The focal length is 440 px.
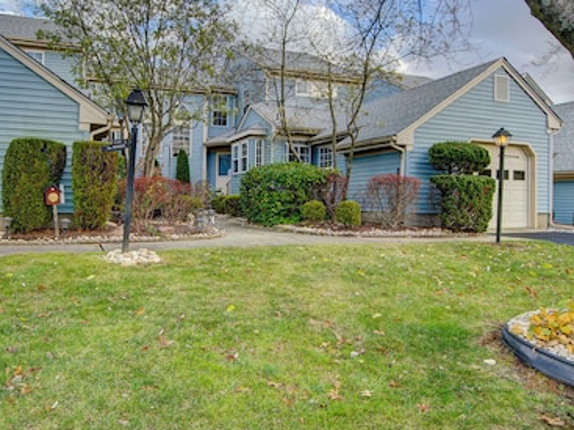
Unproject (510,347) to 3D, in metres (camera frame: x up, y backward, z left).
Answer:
(-1.06, -3.82, -1.78)

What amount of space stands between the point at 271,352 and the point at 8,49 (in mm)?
8574

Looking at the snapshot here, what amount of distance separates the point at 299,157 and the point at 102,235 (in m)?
9.31

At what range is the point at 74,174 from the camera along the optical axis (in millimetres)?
8427

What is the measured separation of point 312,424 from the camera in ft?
8.59

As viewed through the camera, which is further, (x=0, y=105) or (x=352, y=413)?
(x=0, y=105)

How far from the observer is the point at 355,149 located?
557 inches

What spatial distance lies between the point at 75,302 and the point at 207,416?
7.97ft

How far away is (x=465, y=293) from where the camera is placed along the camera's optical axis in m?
5.66

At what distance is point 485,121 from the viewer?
1371cm

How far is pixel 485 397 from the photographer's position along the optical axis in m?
3.06

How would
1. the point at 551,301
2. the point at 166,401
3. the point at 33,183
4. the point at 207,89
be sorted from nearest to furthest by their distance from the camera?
the point at 166,401 < the point at 551,301 < the point at 33,183 < the point at 207,89

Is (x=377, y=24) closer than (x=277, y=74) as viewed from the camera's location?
Yes

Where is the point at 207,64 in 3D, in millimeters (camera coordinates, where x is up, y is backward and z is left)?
(4481, -12852, 2400)

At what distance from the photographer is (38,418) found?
96.6 inches

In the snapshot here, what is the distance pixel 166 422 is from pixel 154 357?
85 cm

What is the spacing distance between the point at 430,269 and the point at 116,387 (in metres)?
5.04

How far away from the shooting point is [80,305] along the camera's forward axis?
4.27 metres

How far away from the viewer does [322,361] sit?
347 cm

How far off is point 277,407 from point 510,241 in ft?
28.1

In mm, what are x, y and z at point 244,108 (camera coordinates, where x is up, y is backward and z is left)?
(4944, -20250, 2004)

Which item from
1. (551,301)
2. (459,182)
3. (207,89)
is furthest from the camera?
(207,89)

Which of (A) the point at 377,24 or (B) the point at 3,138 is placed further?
(B) the point at 3,138
